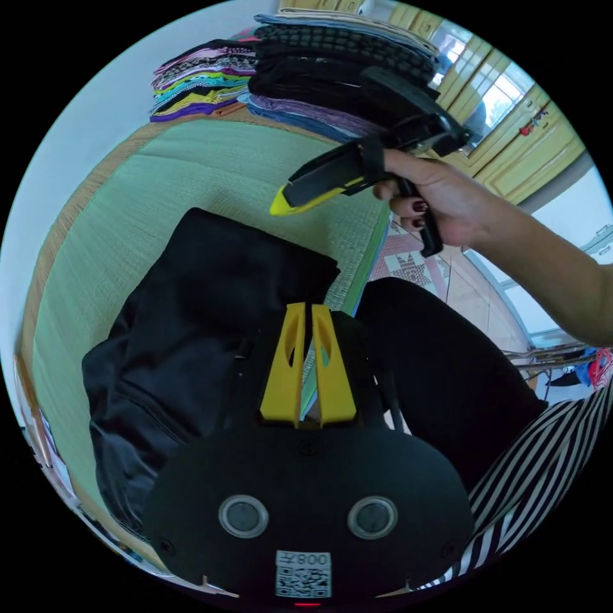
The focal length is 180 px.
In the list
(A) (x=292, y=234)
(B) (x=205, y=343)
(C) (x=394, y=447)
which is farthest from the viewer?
(A) (x=292, y=234)

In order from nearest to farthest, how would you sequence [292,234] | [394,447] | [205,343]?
[394,447], [205,343], [292,234]

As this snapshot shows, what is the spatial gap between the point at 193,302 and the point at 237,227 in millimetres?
161

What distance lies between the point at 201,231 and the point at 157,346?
9.18 inches

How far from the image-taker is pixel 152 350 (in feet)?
0.836

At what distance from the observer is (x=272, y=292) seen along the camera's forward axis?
0.998 feet

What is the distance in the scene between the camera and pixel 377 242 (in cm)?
38.3

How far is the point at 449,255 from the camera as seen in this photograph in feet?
4.870

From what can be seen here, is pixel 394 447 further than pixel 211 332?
No

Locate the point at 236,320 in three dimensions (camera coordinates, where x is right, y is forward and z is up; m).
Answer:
(-0.121, 0.290, -0.013)

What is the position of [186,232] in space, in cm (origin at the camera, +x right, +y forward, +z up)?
(-24.1, 28.8, 15.9)

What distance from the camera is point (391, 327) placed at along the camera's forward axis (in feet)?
1.143

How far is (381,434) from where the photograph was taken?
4.9cm

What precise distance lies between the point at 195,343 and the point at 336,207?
1.359 feet

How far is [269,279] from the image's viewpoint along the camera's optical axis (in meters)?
0.307

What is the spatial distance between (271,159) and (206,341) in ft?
1.680

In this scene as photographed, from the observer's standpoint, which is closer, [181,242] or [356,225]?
[181,242]

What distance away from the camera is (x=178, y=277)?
11.05 inches

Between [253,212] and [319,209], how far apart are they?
0.151 m

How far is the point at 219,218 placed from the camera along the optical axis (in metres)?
0.303

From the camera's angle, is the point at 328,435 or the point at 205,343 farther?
the point at 205,343

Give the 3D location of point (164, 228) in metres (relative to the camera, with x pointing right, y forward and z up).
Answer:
(-0.344, 0.320, 0.199)

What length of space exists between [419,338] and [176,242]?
516 mm
